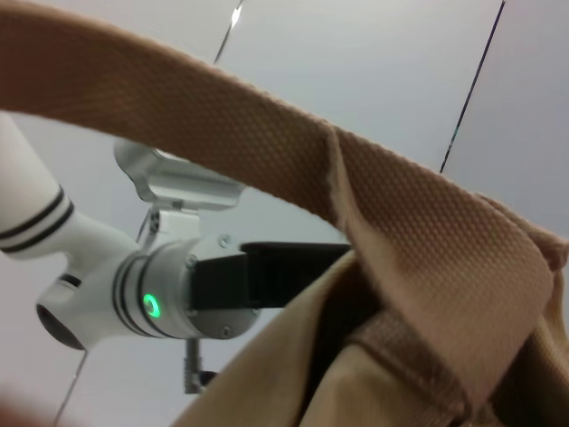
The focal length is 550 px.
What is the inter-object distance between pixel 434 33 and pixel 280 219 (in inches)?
15.52

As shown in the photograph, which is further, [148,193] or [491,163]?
[491,163]

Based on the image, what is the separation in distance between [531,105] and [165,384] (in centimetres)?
64.5

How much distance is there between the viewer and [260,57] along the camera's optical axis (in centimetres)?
79.5

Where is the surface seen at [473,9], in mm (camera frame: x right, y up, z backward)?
(311, 336, -907)

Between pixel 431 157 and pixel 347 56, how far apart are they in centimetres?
21.1

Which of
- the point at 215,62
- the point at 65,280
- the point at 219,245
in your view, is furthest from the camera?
the point at 215,62

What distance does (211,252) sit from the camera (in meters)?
0.281

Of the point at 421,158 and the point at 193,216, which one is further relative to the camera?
the point at 421,158

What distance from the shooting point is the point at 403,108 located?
0.868 m

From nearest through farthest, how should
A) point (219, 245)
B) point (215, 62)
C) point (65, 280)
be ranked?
point (219, 245) < point (65, 280) < point (215, 62)

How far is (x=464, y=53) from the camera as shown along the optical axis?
0.901 m

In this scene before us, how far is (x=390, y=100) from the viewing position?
0.860 meters

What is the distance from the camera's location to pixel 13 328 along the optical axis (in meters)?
0.667

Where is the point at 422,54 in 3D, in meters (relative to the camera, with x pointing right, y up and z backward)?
(0.219, 0.253, -0.877)

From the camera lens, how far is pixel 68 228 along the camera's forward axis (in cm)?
38.1

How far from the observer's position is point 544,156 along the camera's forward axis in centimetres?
75.0

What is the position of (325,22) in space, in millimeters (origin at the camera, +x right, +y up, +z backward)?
(61, 287, -825)

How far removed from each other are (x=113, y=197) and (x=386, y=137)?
41.9 cm

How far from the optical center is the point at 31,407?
67.3cm

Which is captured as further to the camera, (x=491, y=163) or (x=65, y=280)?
(x=491, y=163)

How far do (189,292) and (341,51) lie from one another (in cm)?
64.5

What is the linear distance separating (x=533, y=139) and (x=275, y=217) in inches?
15.02
